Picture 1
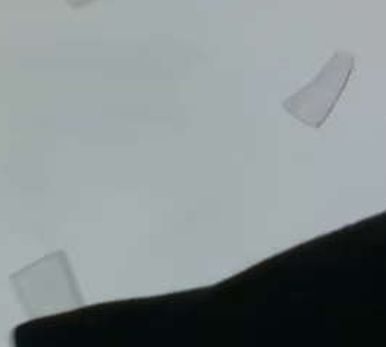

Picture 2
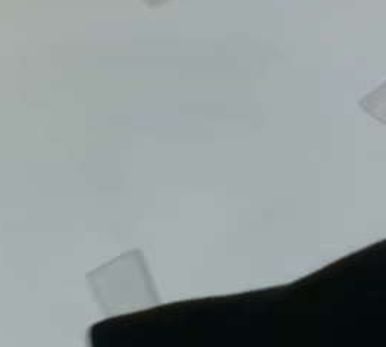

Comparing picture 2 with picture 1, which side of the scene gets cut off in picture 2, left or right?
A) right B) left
A
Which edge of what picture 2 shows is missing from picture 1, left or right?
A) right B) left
B
